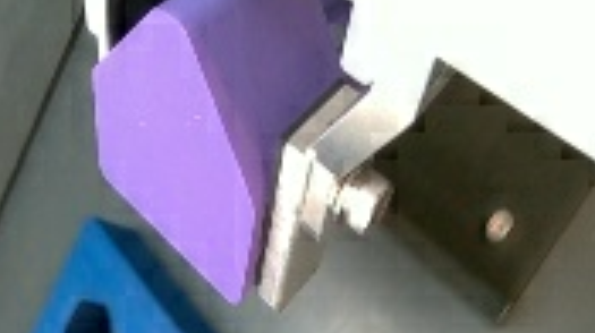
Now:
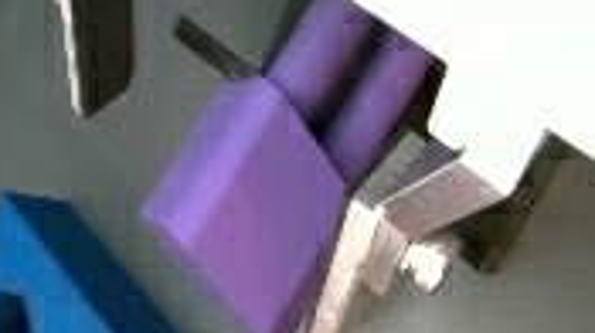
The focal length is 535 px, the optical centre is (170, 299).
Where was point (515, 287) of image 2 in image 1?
out of view
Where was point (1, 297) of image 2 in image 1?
[86, 305]
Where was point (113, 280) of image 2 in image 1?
[181, 302]
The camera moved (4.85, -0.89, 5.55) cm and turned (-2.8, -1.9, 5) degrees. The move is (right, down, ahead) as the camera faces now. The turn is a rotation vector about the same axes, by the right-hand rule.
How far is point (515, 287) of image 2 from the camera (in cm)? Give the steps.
Match in image 1: out of view, so can't triangulate
Estimated depth: about 20.2 cm
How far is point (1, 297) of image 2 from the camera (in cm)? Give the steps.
Match in image 1: (86, 305)
Lens distortion: small
Corrected for the turn = (86, 305) rotated by (2.8, 1.9, -5) degrees = (104, 285)
Parallax in x = 104 - 1 = 103 px
Pixels from centre = 104 - 170 = -66 px
Depth = (focal length * move right - pixels from centre * move ahead) / parallax = (535 * 4.85 - (-66) * 5.55) / 103 = (2594.75 - (-366.3)) / 103 = 2961.05 / 103 = 28.7 cm
